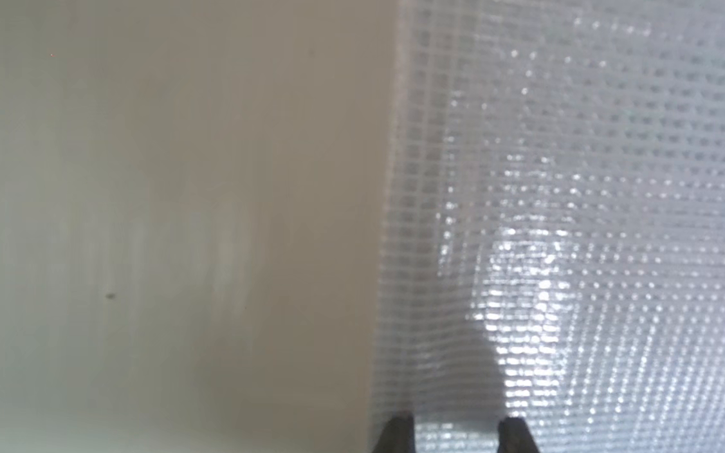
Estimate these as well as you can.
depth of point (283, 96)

~7.5 centimetres.

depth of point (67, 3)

~7.3 centimetres.

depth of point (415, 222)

~8.5 centimetres.

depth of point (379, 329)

~9.4 centimetres.

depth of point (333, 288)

~9.2 centimetres.

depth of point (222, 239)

~8.8 centimetres.

